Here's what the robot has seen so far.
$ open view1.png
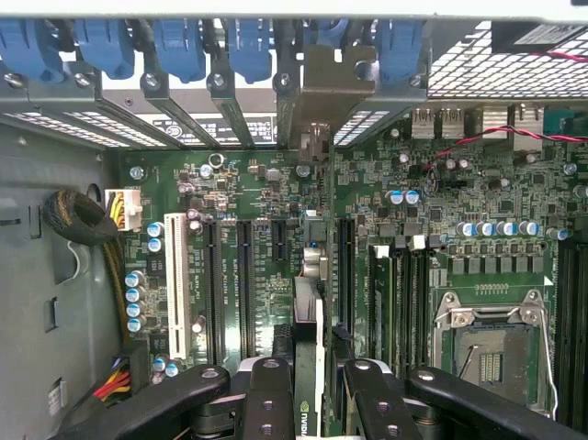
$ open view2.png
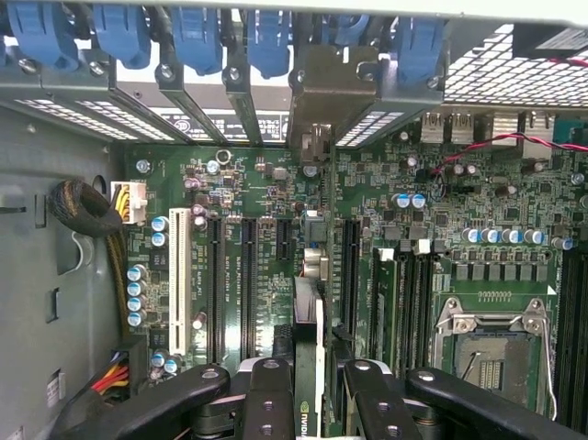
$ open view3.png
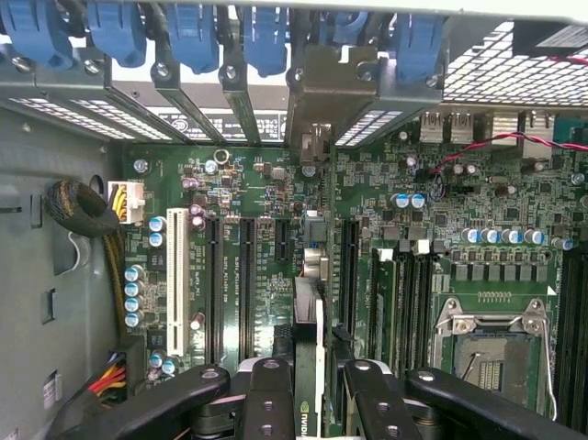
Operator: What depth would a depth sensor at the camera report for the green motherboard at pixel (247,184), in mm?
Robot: 218
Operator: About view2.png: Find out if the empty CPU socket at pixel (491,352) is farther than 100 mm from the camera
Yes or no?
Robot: yes
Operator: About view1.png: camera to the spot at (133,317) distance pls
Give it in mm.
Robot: 217
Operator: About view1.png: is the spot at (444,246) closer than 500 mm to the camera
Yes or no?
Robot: yes
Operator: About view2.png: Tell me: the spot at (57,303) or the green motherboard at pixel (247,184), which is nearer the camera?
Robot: spot at (57,303)
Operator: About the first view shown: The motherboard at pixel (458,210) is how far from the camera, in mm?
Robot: 227
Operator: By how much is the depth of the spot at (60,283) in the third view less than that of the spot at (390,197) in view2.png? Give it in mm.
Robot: 55
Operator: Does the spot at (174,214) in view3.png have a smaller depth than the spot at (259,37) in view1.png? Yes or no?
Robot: no
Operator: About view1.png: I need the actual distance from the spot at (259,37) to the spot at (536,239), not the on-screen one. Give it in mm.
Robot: 221
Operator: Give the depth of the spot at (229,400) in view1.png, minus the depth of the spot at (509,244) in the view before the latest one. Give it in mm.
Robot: -137
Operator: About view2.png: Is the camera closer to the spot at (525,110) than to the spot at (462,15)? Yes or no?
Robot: no
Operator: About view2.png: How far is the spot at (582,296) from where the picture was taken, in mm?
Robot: 231
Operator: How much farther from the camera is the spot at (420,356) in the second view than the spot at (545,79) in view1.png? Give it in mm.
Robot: 73
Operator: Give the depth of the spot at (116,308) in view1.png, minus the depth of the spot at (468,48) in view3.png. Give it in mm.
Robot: 104
